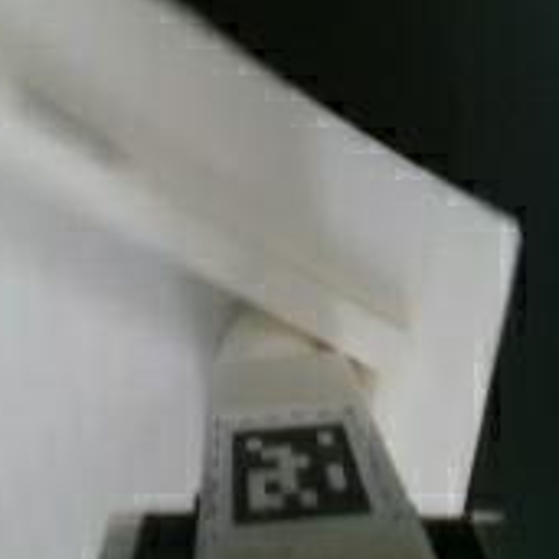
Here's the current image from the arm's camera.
<question>For point (x=194, y=237) and point (x=191, y=367), whose distance to the camera is larger?
A: point (x=191, y=367)
B: point (x=194, y=237)</question>
<answer>A</answer>
<question>distance from point (x=27, y=554) to point (x=380, y=14)?
A: 131 mm
B: 72 mm</question>
<answer>A</answer>
<question>Give the 3D distance separating point (x=524, y=361) and point (x=246, y=17).
A: 54 mm
B: 98 mm</question>
<answer>B</answer>
<question>depth from camera for point (x=246, y=17)
A: 140 mm
B: 283 mm</question>
<answer>A</answer>
<question>How far into the scene is point (x=380, y=14), counting from the camera?
A: 143 mm
B: 200 mm</question>
<answer>A</answer>
<question>Tell me if point (x=27, y=554) is nearer to the camera than 210 mm.
A: No
B: Yes</question>
<answer>B</answer>
<question>depth from camera for point (x=524, y=361)
A: 72 mm
B: 154 mm
C: 330 mm
D: 707 mm</question>
<answer>B</answer>
<question>depth from camera for point (x=4, y=423)
A: 143 mm
B: 97 mm</question>
<answer>A</answer>
